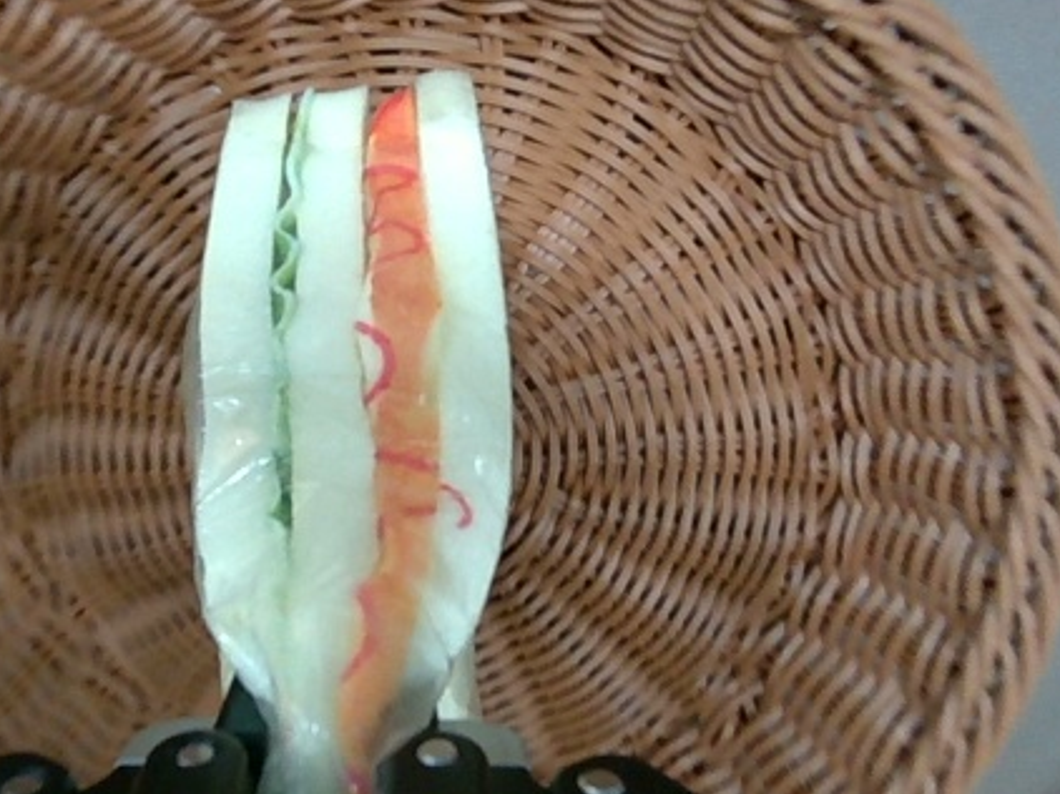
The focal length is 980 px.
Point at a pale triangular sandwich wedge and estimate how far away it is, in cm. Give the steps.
Location: (350, 506)
Edge pixels: (194, 513), (508, 513)
Apparent size = 508 − 194 = 314 px
Actual size ≈ 4.7 cm
Depth = focal length × actual size ÷ apparent size = 980 × 4.7 ÷ 314 = 14.7 cm
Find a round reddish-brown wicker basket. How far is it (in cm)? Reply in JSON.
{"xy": [789, 380], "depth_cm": 24.6}
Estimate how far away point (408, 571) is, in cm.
13.9
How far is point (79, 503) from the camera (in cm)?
26.6
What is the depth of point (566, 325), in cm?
24.5
